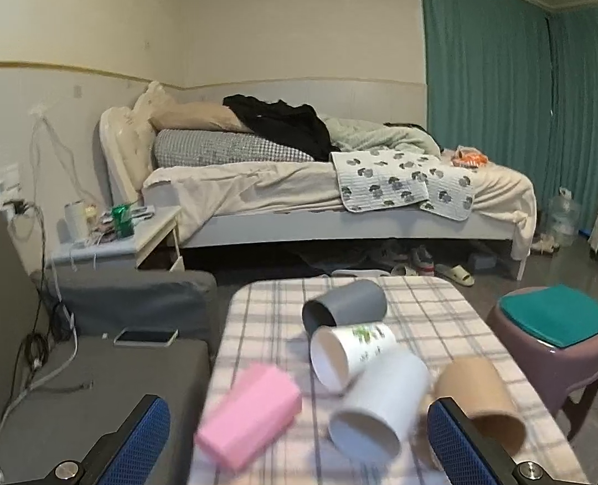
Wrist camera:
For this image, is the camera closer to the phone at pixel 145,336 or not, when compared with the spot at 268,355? No
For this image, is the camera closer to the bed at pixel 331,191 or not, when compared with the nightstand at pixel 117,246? No
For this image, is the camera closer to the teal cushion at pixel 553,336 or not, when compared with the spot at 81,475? No
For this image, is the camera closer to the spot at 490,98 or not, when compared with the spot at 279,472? No
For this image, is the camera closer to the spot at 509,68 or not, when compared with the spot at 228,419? No
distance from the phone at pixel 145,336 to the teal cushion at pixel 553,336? distance from the phone at pixel 145,336 to the teal cushion at pixel 553,336 is roughly 91.3 cm
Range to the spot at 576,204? Relative to the camera, the spot at 576,204 sits at a depth of 211.2 cm.
